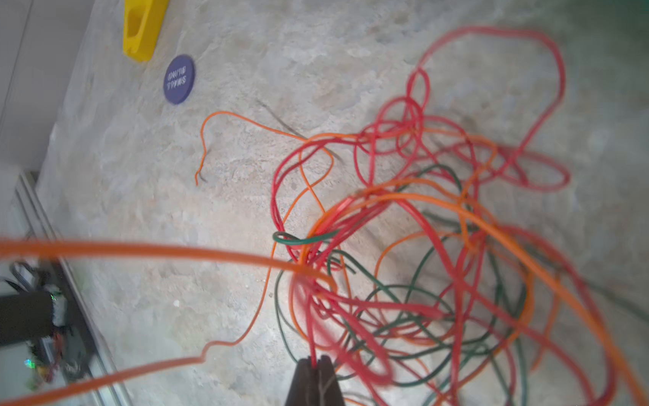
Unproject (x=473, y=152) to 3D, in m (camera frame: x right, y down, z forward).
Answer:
(0.085, -0.026, 0.153)

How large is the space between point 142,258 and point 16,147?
1.475 ft

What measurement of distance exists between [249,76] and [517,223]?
0.229m

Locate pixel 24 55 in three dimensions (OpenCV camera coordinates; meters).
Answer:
(-0.512, -0.234, 0.426)

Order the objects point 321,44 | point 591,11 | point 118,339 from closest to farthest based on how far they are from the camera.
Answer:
point 591,11
point 321,44
point 118,339

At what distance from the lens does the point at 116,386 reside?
0.276 metres

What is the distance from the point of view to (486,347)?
138 millimetres

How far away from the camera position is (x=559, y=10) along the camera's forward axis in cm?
14.5

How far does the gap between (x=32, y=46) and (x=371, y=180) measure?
0.631m

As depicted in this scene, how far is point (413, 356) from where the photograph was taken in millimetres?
151

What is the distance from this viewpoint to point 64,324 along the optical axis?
1.062ft

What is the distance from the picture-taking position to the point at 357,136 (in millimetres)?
185

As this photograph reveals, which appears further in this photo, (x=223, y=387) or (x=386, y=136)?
(x=223, y=387)

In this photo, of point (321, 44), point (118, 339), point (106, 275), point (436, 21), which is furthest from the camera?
point (106, 275)

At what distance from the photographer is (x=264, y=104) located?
8.94 inches

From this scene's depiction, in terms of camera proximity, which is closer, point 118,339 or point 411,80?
point 411,80

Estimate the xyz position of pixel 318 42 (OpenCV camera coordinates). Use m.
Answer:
(-0.006, -0.116, 0.209)

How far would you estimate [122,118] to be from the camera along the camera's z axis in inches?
13.09

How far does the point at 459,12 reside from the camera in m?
0.166

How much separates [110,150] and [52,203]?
19.4cm

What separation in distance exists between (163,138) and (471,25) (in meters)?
0.299

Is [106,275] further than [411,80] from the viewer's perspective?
Yes

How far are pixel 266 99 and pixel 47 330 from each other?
413 mm
